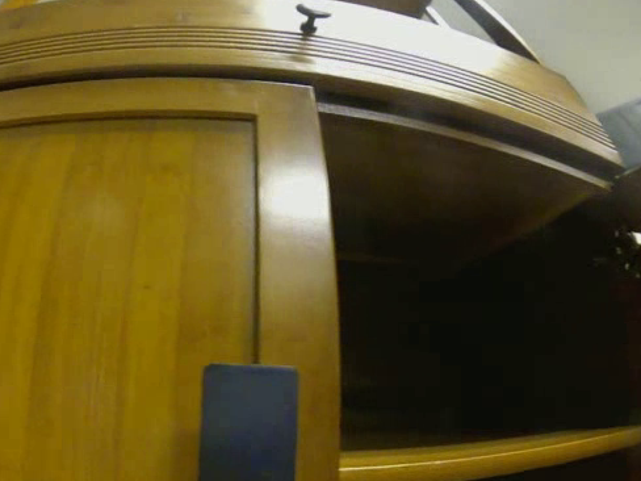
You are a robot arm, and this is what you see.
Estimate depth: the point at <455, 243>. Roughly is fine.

47 cm

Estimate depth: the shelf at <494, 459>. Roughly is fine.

18 cm

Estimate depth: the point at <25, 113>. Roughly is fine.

19 cm

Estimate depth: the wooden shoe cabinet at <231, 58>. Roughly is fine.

24 cm

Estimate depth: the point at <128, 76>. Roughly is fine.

22 cm

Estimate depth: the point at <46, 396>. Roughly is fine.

12 cm

